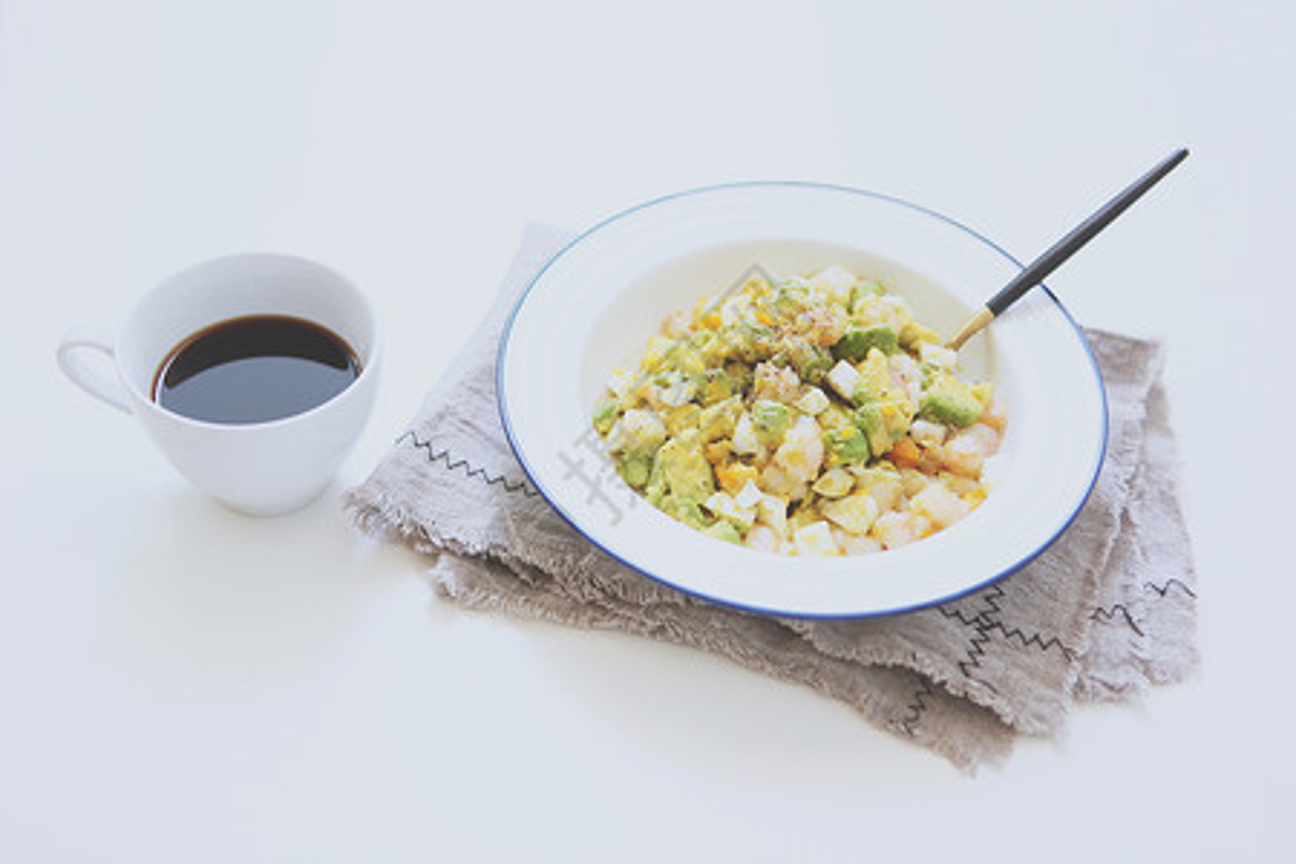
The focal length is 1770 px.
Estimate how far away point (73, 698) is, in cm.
64.3
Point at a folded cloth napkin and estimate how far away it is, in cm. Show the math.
Pixel: (865, 666)
Opposite edges: (347, 499), (1193, 626)
Apparent size = sqrt((1193 - 347)^2 + (626 - 499)^2) = 855 px
Real size ≈ 32.9 cm
Depth = focal length * real size / apparent size = 1770 * 32.9 / 855 = 68.1 cm
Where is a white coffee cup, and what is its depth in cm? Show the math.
Pixel: (237, 447)
Opposite edges: (70, 332), (364, 421)
Apparent size = sqrt((364 - 70)^2 + (421 - 332)^2) = 307 px
Real size ≈ 11.6 cm
Depth = focal length * real size / apparent size = 1770 * 11.6 / 307 = 66.9 cm
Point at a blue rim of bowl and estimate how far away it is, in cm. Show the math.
Pixel: (744, 603)
Opposite edges: (502, 349), (1101, 459)
Apparent size = sqrt((1101 - 502)^2 + (459 - 349)^2) = 609 px
Real size ≈ 22.9 cm
Depth = focal length * real size / apparent size = 1770 * 22.9 / 609 = 66.6 cm
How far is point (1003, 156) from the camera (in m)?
0.92
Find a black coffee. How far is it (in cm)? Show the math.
Pixel: (254, 370)
Opposite edges: (154, 384), (355, 358)
Apparent size = sqrt((355 - 154)^2 + (384 - 358)^2) = 203 px
Real size ≈ 7.8 cm
Depth = focal length * real size / apparent size = 1770 * 7.8 / 203 = 68.0 cm
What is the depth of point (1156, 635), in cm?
68.1
